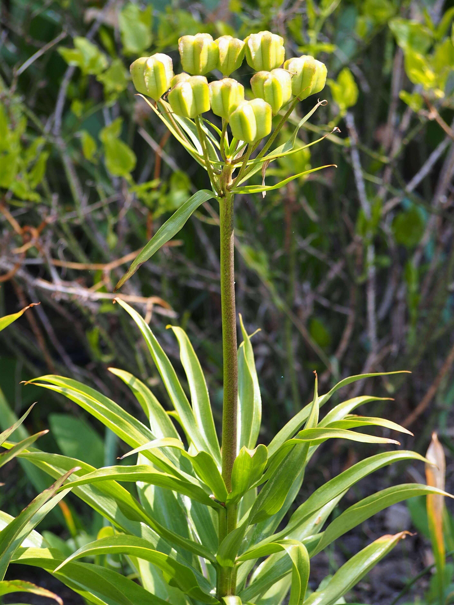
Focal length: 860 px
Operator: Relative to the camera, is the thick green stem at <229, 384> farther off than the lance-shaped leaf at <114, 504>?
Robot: no
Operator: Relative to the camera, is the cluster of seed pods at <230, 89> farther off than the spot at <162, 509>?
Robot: no
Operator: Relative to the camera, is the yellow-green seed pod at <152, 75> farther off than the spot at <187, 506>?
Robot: no
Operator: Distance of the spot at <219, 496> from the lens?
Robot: 28.6 in
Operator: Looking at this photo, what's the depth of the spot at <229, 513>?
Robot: 29.6 in
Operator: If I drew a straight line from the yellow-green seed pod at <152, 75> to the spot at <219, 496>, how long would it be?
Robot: 13.6 in
